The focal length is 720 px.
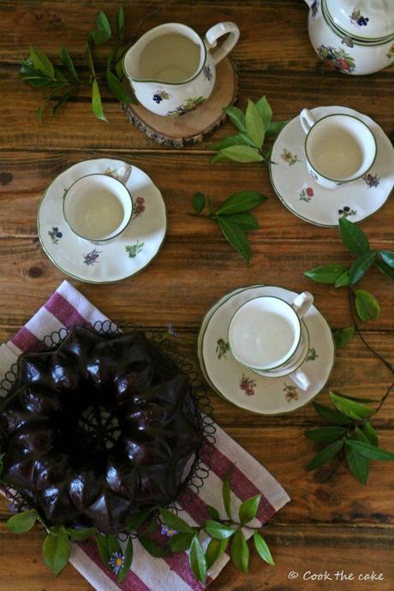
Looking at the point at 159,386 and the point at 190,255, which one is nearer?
the point at 159,386

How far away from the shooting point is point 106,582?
0.94m

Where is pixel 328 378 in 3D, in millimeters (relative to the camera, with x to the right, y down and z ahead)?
(174, 109, 951)

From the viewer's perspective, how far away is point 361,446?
3.01 feet

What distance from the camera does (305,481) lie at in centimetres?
98

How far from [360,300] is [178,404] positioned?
298 mm

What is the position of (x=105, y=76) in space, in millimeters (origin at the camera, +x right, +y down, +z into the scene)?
(-129, -310, 1020)

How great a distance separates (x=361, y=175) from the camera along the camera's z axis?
94 centimetres

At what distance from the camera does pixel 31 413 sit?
32.9 inches

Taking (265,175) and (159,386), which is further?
(265,175)

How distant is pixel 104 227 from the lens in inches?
38.1

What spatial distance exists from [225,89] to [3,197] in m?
0.34

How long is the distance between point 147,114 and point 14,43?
8.8 inches

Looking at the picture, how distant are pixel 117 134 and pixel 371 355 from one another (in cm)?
47

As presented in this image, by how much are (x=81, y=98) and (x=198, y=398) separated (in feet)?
1.49

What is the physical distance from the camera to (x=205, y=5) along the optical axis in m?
1.03

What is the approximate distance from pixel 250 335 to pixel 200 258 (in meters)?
0.14

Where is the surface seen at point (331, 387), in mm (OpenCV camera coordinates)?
(184, 126, 982)

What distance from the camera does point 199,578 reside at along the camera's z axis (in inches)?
35.5

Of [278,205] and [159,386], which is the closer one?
[159,386]

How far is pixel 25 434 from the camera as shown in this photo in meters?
0.82
